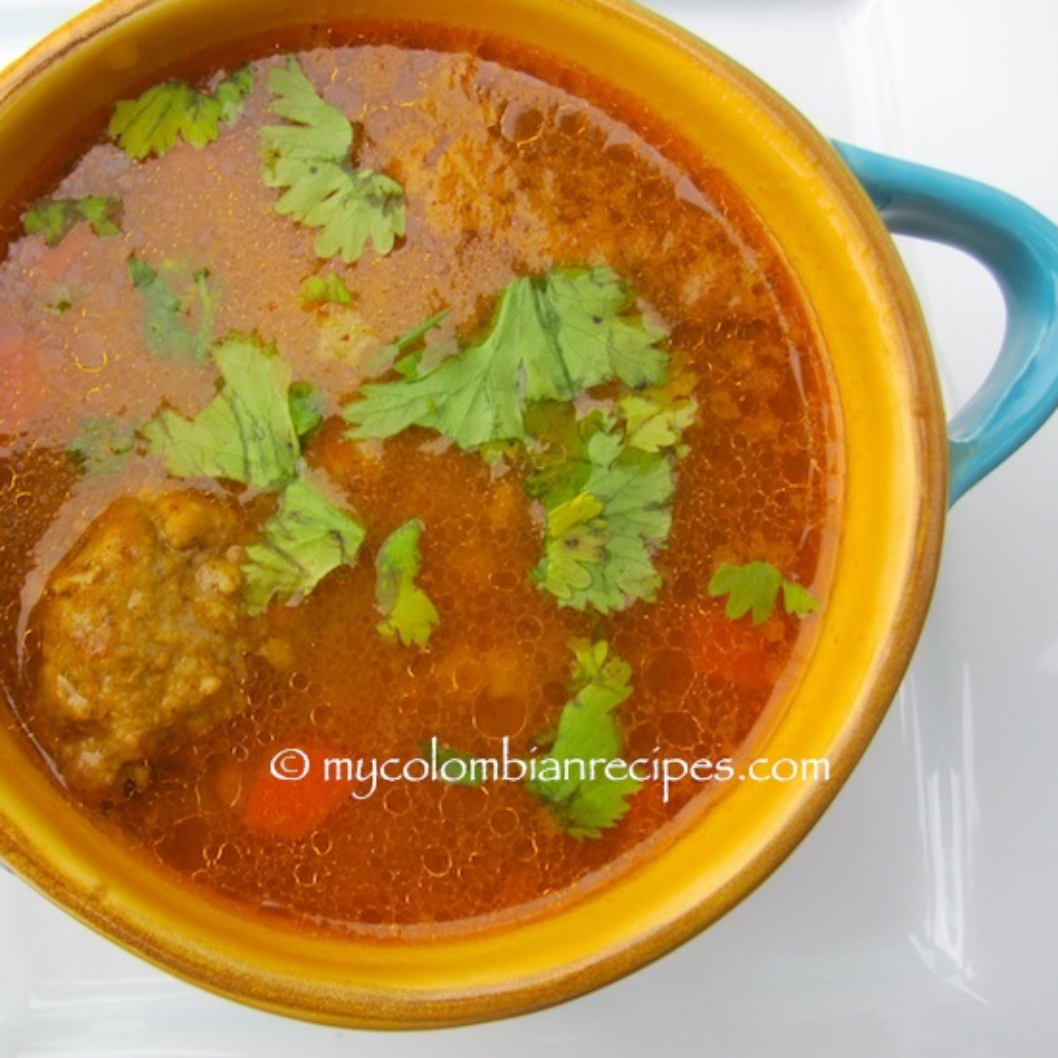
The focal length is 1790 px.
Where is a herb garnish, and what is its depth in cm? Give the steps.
Position in the image: (521, 363)
Edge pixels: (352, 432), (636, 313)
Span in pixels = sqrt((636 - 352)^2 + (432 - 313)^2) = 308 px
Real span: about 3.5 cm
Distance from the camera = focal length * real span / span in pixels = 1790 * 3.5 / 308 = 20.3 cm
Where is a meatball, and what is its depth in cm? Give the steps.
Position in the image: (139, 638)
Edge pixels: (81, 795), (196, 492)
Span in pixels = sqrt((196 - 81)^2 + (795 - 492)^2) = 324 px
Real span: about 3.6 cm
Distance from the camera = focal length * real span / span in pixels = 1790 * 3.6 / 324 = 19.9 cm
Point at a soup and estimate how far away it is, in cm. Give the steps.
Position in the image: (390, 477)
Edge pixels: (129, 100), (644, 845)
Span in pixels = sqrt((644 - 129)^2 + (845 - 100)^2) = 906 px
Real span: about 10.4 cm
Distance from the camera = focal length * real span / span in pixels = 1790 * 10.4 / 906 = 20.5 cm
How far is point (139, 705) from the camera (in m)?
0.199
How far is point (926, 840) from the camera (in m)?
0.238
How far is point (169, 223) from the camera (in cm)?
20.8
